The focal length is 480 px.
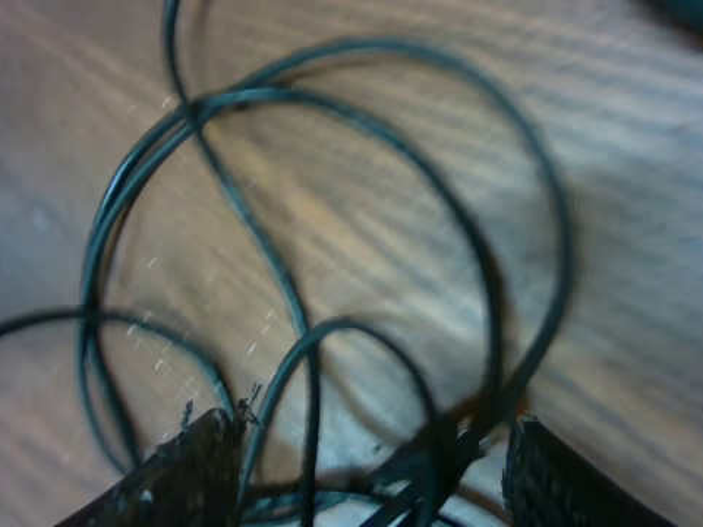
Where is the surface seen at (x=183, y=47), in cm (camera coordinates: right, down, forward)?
(-6.6, -8.6, 19.1)

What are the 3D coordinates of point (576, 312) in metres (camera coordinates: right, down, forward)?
(0.063, 0.014, 0.130)

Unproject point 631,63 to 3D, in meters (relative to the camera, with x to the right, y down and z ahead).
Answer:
(0.076, -0.054, 0.123)

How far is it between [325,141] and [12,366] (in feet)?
0.650

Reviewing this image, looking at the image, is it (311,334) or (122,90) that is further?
(122,90)

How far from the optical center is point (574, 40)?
12.9cm

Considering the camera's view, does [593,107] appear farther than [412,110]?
No

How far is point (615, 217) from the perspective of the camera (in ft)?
0.411

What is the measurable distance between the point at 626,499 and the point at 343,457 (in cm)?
11.6

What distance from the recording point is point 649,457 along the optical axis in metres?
0.123

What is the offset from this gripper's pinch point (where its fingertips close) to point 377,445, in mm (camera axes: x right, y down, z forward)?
(3, 26, 63)

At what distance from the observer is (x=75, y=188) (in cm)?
22.1

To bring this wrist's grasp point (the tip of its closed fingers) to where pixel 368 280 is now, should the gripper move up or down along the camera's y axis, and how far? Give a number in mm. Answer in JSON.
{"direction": "up", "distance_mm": 29}

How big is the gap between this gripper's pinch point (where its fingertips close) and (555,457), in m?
0.035

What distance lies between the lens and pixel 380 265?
6.14 inches

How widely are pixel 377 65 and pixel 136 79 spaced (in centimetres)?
10.9

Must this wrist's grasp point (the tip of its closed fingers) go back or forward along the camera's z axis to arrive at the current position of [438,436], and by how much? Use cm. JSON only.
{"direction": "forward", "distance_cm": 5.3}

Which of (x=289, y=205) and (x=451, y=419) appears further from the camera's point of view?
(x=289, y=205)

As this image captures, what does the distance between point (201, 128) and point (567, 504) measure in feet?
0.573

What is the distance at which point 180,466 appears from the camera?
0.070 m

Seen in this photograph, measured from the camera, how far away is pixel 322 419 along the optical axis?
166 millimetres

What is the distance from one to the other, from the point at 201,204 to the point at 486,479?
0.141 meters

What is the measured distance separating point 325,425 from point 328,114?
0.351 ft

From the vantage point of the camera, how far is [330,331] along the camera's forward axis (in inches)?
6.48

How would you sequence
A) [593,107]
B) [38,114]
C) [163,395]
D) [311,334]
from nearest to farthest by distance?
[593,107]
[311,334]
[163,395]
[38,114]

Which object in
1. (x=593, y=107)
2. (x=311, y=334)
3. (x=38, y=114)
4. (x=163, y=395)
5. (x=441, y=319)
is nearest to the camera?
(x=593, y=107)

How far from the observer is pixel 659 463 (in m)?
0.121
